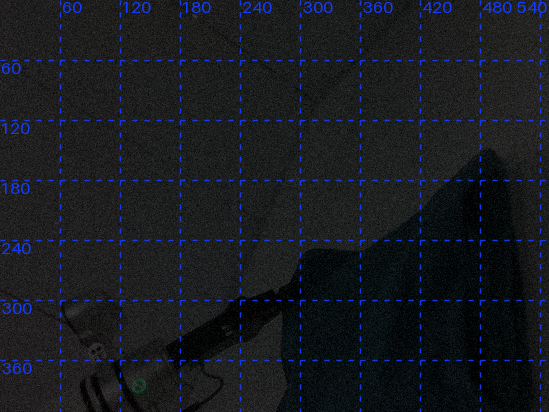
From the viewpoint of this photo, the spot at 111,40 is 112.3 centimeters away.
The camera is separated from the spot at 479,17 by 68.2 centimeters.
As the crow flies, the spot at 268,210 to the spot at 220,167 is 14.3 centimeters.
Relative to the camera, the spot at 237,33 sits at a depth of 121.4 centimeters.
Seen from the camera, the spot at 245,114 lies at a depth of 121.6 centimeters.
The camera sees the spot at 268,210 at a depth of 115.9 centimeters.
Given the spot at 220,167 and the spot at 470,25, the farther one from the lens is the spot at 220,167.
